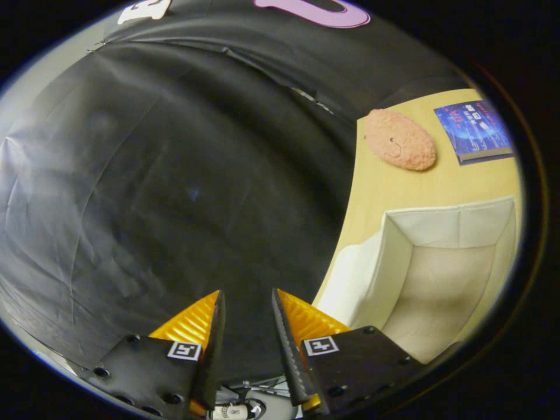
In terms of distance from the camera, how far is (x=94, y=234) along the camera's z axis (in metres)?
0.312

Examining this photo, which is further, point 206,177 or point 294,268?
point 294,268

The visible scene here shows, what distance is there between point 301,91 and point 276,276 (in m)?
0.737

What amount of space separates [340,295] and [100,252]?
2.107 feet

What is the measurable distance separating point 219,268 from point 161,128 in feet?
1.496

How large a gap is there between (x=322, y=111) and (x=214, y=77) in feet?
1.295

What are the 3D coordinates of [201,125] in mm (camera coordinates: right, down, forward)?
(-195, -261, 427)

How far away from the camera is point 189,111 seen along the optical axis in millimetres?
407

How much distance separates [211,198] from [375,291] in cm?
41.7

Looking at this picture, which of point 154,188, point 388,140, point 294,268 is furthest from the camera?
point 294,268

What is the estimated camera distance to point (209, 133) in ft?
1.440

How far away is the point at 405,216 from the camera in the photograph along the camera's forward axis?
191 mm

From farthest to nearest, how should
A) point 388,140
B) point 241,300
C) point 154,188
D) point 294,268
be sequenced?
1. point 294,268
2. point 241,300
3. point 154,188
4. point 388,140

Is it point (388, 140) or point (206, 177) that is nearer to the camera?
point (388, 140)

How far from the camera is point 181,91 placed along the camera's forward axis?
15.25 inches

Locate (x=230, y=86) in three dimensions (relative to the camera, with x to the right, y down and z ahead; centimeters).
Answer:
(-12.7, -43.4, 45.2)

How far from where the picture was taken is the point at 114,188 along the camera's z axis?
1.116 ft

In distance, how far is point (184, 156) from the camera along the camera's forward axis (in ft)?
1.369

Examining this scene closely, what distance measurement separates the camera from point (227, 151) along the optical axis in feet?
1.520

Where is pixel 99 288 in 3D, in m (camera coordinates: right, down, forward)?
(-0.476, 0.246, 0.296)

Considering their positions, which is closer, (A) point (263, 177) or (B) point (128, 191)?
(B) point (128, 191)

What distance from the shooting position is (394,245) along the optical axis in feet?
0.689

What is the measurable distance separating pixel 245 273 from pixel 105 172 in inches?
19.58
